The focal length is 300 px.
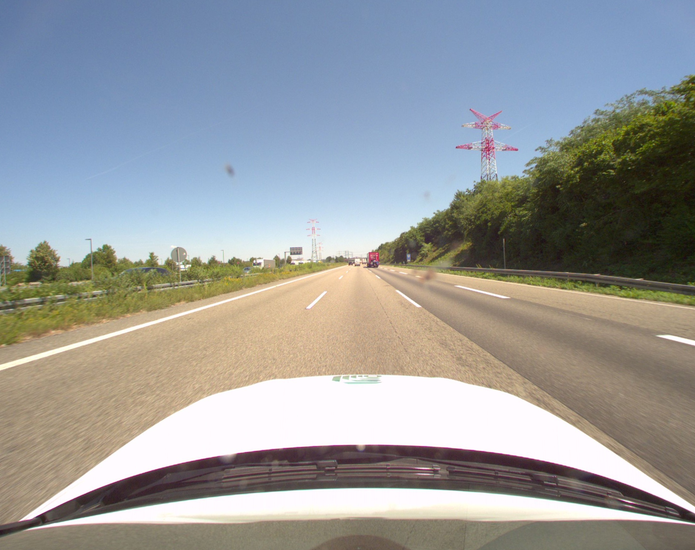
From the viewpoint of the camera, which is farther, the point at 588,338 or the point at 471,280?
the point at 471,280

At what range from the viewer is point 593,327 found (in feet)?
21.0

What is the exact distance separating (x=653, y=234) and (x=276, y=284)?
71.3ft

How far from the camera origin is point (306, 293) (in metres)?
15.2

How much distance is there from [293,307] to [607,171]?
19.0 meters

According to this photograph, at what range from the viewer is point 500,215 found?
102ft

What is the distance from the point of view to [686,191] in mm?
13994

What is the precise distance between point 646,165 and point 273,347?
21.1 metres

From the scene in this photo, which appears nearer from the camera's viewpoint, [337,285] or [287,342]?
[287,342]

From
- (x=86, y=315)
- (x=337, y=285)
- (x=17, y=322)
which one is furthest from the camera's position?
(x=337, y=285)

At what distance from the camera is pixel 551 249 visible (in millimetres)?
22304

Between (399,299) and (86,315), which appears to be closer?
(86,315)

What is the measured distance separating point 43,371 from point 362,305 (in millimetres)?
7740

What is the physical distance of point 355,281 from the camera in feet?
77.0

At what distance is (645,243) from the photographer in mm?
15666

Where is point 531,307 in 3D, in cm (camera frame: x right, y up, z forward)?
(563, -96, 928)

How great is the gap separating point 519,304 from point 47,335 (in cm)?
1274

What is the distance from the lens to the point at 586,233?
16.9 m

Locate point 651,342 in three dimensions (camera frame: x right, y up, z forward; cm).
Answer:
(531, -115, 527)

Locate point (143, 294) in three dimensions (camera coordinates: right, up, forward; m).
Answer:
(-7.35, -0.69, 11.16)

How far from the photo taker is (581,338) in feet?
18.5

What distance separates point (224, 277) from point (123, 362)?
14117mm

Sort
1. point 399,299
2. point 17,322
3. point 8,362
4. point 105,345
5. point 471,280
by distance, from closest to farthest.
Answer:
point 8,362, point 105,345, point 17,322, point 399,299, point 471,280
